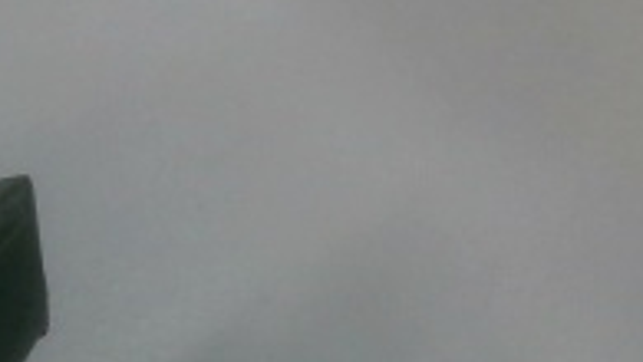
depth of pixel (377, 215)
Roughly 17.6cm.
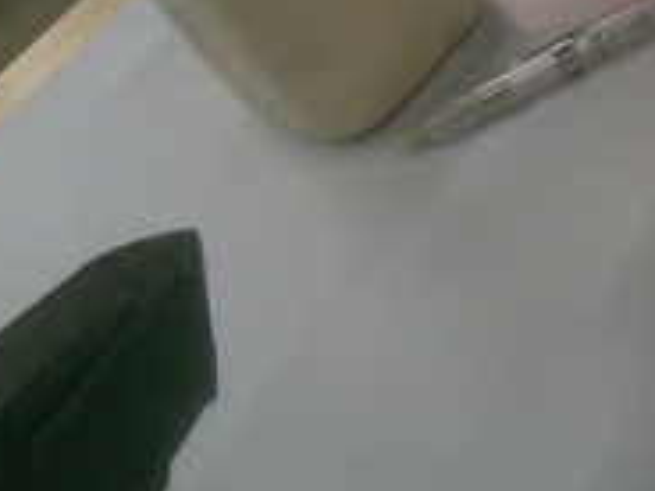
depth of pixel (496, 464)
Roughly 16.5cm.
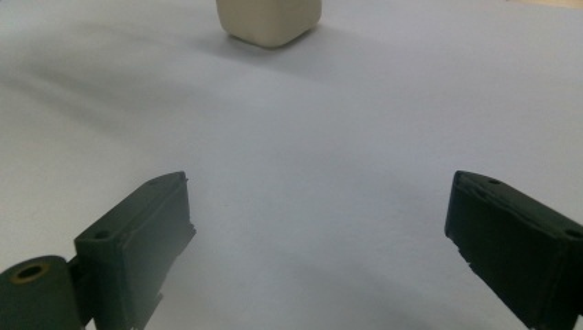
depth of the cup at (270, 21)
Roughly 24.7cm.
